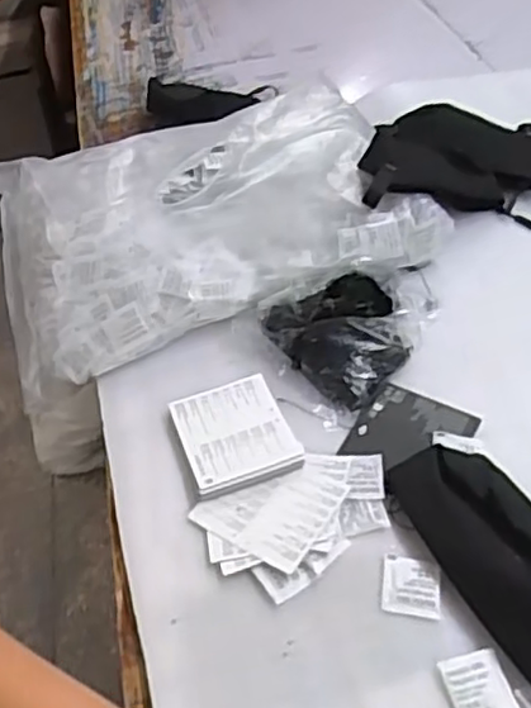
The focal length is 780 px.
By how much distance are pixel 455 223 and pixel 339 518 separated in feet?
1.225

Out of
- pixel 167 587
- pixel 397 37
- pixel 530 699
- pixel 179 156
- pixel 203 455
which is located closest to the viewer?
pixel 530 699

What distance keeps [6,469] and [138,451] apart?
39.71 inches

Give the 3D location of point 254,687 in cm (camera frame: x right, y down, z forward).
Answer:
(-1.0, 21.8, 55.1)

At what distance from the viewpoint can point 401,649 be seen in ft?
1.850

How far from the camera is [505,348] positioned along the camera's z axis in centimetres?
74.7

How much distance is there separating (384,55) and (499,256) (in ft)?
1.804

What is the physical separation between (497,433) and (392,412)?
8.6 cm

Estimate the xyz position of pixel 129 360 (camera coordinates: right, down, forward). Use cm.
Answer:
(-13.0, 0.6, 74.4)

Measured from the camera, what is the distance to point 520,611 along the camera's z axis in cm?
56.3

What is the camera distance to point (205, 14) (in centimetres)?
137.9

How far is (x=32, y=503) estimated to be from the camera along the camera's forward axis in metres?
1.560

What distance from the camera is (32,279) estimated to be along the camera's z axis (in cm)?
80.3

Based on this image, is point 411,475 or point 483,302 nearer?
point 411,475

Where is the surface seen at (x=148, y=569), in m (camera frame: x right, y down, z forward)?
(-0.090, 0.162, 0.613)

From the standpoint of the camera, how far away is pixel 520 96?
1.111 meters

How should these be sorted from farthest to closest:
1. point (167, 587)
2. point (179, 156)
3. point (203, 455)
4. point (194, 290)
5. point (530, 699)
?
point (179, 156)
point (194, 290)
point (203, 455)
point (167, 587)
point (530, 699)

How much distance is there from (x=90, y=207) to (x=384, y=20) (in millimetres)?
683

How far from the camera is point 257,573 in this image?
1.964 feet

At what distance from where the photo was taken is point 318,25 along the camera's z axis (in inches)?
49.37

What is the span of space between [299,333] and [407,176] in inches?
8.11

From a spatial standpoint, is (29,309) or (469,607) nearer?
(469,607)

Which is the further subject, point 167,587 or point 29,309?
point 29,309
